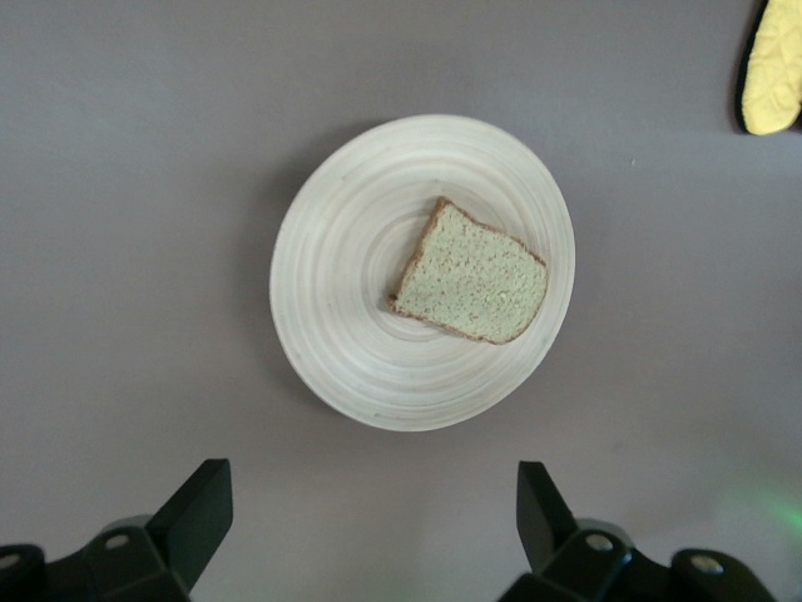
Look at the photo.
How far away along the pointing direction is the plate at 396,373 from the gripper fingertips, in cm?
32.6 centimetres.

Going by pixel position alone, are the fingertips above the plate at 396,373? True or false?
False.

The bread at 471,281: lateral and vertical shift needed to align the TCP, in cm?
7.5 centimetres to the right / 5.9 centimetres up.

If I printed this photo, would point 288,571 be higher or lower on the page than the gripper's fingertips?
Lower.

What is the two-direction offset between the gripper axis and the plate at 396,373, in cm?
0.1 centimetres to the right / 3.4 centimetres down.

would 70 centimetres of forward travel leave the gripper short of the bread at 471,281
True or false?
False.

